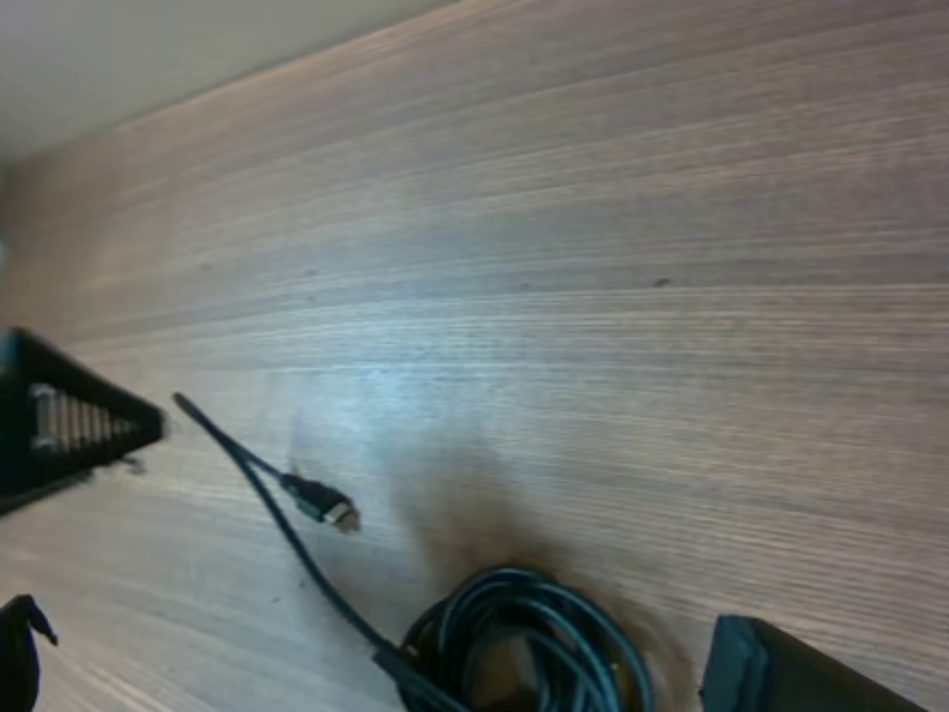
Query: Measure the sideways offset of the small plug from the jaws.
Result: 1.5 inches to the left
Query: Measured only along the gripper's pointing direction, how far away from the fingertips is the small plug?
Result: 11.6 inches
